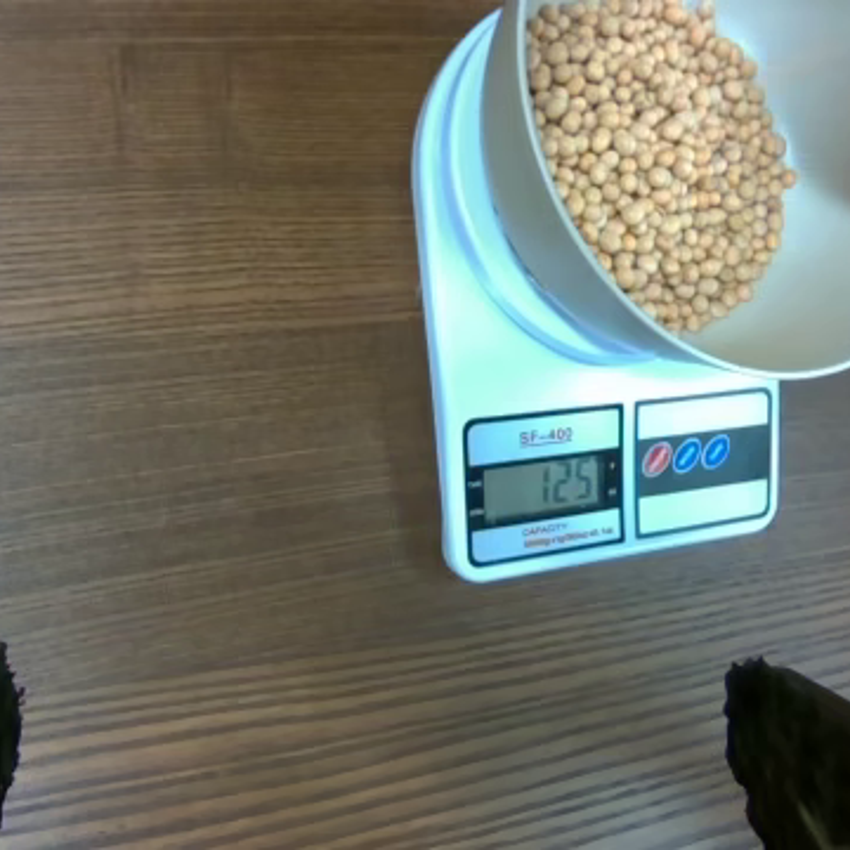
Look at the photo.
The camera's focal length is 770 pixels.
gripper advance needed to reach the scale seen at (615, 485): 0.187 metres.
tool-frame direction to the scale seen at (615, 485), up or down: Down.
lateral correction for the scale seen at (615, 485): 0.087 metres right.
